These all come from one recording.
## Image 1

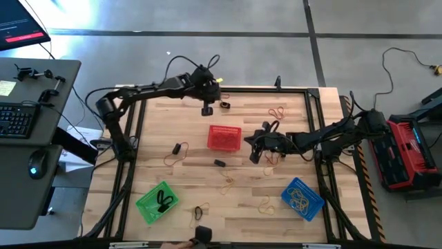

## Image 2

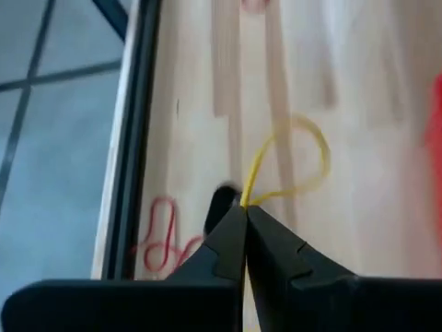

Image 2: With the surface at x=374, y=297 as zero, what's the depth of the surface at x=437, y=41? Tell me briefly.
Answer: Close to 0.218 metres.
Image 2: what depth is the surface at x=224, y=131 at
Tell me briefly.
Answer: Around 0.281 metres.
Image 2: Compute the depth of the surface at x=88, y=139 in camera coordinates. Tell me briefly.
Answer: 1.456 metres or so.
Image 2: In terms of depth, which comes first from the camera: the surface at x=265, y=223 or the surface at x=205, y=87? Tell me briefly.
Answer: The surface at x=265, y=223, by the look of it.
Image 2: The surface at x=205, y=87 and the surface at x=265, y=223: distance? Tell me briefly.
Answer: Looks like 0.238 metres.
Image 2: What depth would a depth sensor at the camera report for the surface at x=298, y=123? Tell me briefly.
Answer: Roughly 0.263 metres.
